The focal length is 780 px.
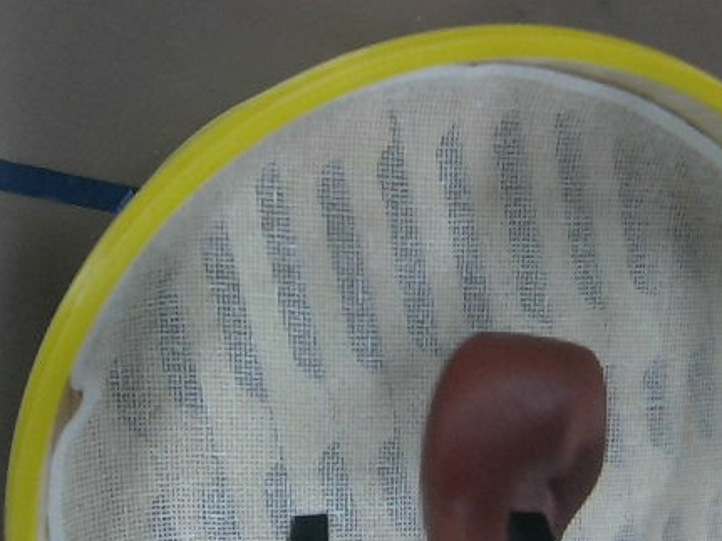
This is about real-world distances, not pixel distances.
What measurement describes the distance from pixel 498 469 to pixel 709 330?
0.076 m

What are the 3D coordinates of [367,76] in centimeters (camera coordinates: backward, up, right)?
(-17.4, 4.3, 0.1)

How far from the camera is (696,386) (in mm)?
223

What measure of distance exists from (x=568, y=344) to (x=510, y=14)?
13.1 centimetres

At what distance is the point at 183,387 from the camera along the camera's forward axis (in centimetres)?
19.7

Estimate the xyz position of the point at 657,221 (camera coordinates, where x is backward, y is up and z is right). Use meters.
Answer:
(-0.211, 0.013, 0.080)

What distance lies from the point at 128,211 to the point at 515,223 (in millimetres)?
98

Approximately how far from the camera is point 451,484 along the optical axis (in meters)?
0.201

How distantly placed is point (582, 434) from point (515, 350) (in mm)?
28

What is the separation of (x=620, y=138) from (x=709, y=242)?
4.0 centimetres

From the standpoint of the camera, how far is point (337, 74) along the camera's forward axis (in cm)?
17.3

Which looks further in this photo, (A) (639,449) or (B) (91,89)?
(B) (91,89)

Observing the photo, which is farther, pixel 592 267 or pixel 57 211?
pixel 57 211

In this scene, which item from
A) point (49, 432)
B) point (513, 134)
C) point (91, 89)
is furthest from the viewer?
point (91, 89)

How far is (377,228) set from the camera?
199 mm

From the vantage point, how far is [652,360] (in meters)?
0.220

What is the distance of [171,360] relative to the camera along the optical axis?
0.195m

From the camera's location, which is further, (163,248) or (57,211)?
(57,211)

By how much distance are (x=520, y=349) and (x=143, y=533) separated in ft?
0.356

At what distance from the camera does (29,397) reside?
0.176 metres

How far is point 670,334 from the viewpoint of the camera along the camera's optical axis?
8.64 inches

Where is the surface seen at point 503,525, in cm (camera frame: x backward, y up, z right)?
(-19.9, -6.6, 3.7)

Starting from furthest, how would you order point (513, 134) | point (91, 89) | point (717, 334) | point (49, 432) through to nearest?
point (91, 89) → point (717, 334) → point (513, 134) → point (49, 432)
